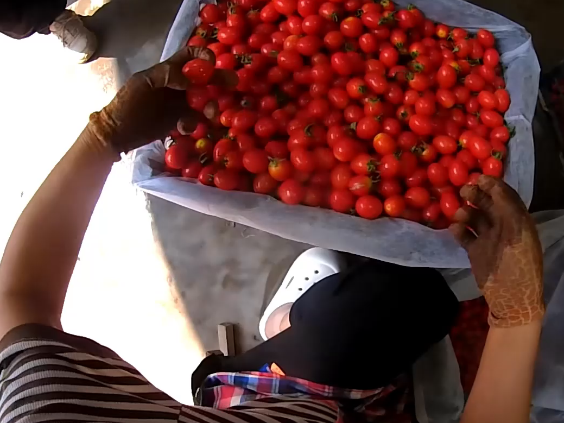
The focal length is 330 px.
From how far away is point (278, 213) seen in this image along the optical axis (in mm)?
358

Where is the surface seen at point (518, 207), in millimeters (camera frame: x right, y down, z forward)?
(202, -7, 234)

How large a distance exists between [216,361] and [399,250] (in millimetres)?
314

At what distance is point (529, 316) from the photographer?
0.705ft

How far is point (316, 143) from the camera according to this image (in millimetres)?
373

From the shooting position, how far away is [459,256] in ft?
1.09

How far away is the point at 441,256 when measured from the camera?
0.34m

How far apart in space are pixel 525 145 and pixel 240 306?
2.079 ft

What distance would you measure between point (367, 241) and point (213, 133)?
0.736 feet

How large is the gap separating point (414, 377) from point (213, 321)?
46.1cm

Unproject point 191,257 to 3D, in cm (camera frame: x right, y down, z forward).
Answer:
(-21.0, 10.4, 74.4)

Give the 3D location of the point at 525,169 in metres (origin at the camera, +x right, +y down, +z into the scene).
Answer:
(0.295, -0.057, 0.326)

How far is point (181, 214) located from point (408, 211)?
0.54 meters

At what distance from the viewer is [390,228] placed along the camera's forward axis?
0.35 m

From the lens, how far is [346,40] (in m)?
0.38

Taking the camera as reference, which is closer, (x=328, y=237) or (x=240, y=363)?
(x=328, y=237)

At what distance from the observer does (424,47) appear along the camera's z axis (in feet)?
1.25

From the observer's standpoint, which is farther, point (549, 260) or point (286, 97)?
point (549, 260)

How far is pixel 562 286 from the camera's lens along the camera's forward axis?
0.44 meters

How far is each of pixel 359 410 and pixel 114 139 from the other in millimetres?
423

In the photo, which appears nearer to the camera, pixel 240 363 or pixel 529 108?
pixel 529 108
